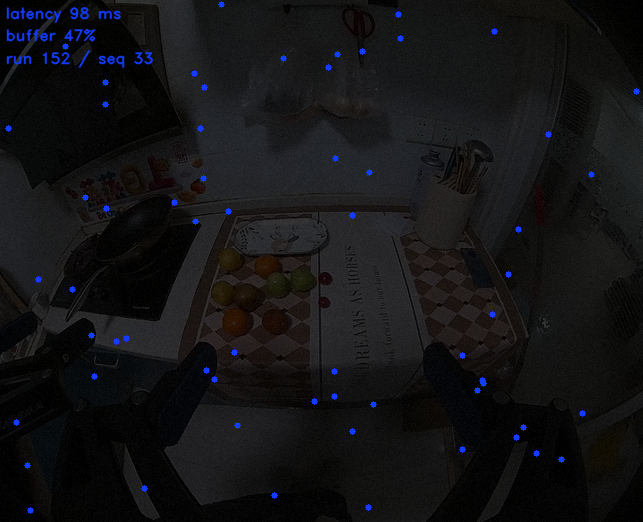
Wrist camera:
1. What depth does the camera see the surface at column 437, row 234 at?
That's 67.3 cm.
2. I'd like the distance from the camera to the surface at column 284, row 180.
Its depth is about 79.4 cm.
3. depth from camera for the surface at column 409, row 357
I'd say 49.3 cm.
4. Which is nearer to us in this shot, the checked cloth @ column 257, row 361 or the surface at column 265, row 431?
It looks like the checked cloth @ column 257, row 361 is nearer.
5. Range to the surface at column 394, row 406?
It's roughly 110.6 cm from the lens.
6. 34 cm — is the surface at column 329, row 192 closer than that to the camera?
No.
